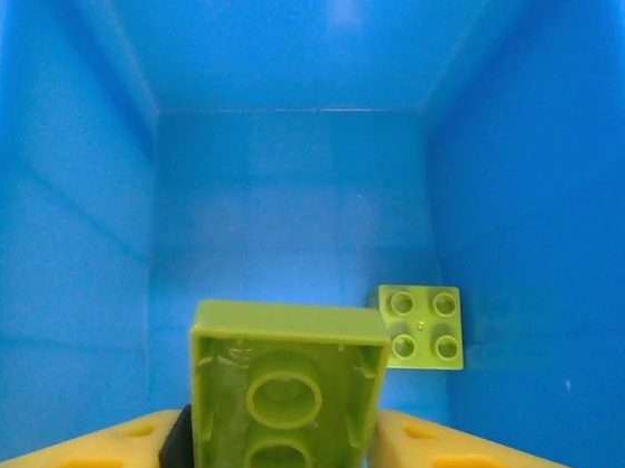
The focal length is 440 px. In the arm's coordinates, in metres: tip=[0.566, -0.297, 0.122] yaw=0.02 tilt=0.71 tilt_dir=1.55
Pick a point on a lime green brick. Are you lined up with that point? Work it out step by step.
Lime green brick: pixel (283, 414)
Where the gripper would land if lowered straight down: (278, 434)
Offset right in the picture ≈ 0.001 m
Offset up in the picture ≈ 0.005 m
Picture right, in the arm's axes = (cos(yaw), sin(yaw)) = (cos(0.02), sin(0.02)) = (1.000, 0.020)
Picture up, in the arm's axes = (-sin(yaw), cos(yaw)) = (-0.020, 1.000)
Move = offset right * picture right + offset up * picture up = 0.001 * (1.000, 0.020) + 0.005 * (-0.020, 1.000) = (0.001, 0.005) m
Target = tip + move = (0.566, -0.297) + (0.001, 0.005) = (0.567, -0.292) m
Distance to move = sqrt(0.001^2 + 0.005^2) = 0.005 m
Lined up (within 0.02 m)? 0.005 < 0.02, so yes
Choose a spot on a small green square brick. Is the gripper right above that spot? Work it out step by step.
Small green square brick: pixel (421, 327)
Where the gripper would land if lowered straight down: (278, 434)
Offset right in the picture ≈ 0.057 m
Offset up in the picture ≈ 0.032 m
Picture right, in the arm's axes = (cos(yaw), sin(yaw)) = (cos(0.02), sin(0.02)) = (1.000, 0.020)
Picture up, in the arm's axes = (-sin(yaw), cos(yaw)) = (-0.020, 1.000)
Move = offset right * picture right + offset up * picture up = 0.057 * (1.000, 0.020) + 0.032 * (-0.020, 1.000) = (0.056, 0.033) m
Target = tip + move = (0.566, -0.297) + (0.056, 0.033) = (0.622, -0.264) m
Distance to move = sqrt(0.056^2 + 0.033^2) = 0.065 m
Lined up (within 0.02 m)? 0.065 >= 0.02, so no
